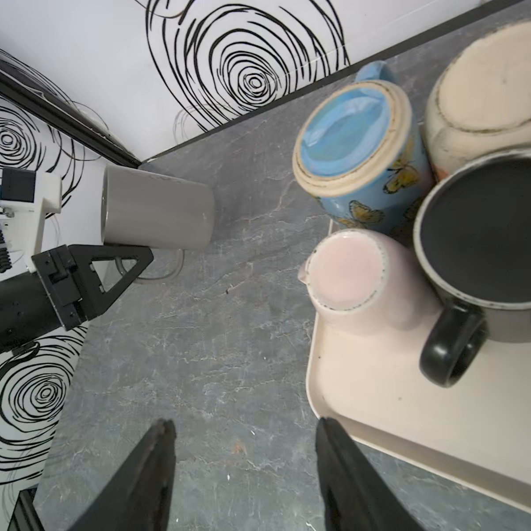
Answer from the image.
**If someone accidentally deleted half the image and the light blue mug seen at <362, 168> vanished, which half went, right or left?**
Right

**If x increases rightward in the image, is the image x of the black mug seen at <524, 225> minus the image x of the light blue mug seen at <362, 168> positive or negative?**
Positive

